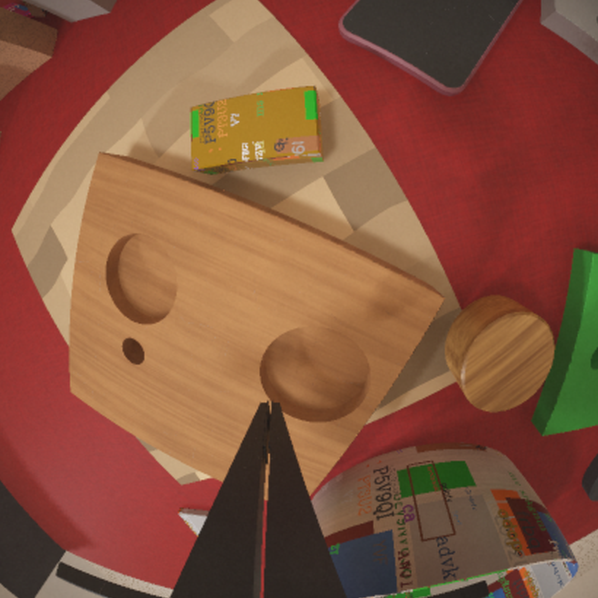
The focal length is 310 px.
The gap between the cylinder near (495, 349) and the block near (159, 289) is 2 centimetres.
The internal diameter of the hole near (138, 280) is 5 centimetres.
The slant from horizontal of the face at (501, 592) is 86°.
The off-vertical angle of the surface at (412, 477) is 7°.
